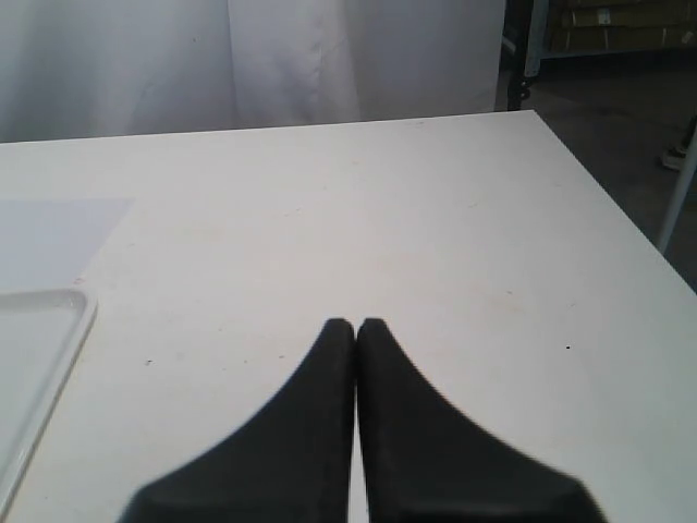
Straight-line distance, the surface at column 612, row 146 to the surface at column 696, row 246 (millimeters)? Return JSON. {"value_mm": 863}
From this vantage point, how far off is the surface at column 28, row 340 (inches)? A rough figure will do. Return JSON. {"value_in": 15}
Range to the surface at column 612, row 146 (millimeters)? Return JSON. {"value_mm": 2329}
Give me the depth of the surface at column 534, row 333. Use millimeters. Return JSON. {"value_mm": 361}
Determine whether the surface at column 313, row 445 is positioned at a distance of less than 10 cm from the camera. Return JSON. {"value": true}
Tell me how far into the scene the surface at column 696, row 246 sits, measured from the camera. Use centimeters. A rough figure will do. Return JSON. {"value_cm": 159}
